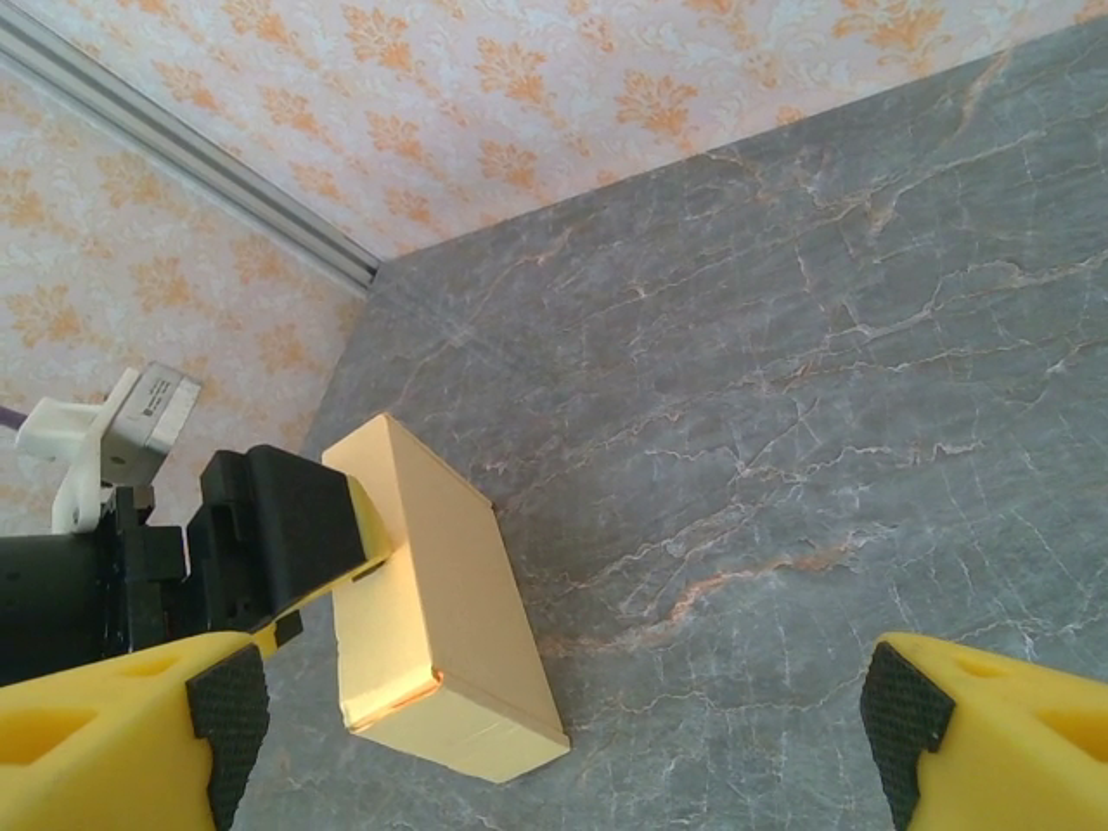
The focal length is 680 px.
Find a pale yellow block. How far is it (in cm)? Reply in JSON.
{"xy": [444, 684], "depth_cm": 23.9}
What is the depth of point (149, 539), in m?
0.218
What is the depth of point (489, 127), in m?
0.486
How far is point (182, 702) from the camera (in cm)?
7.5
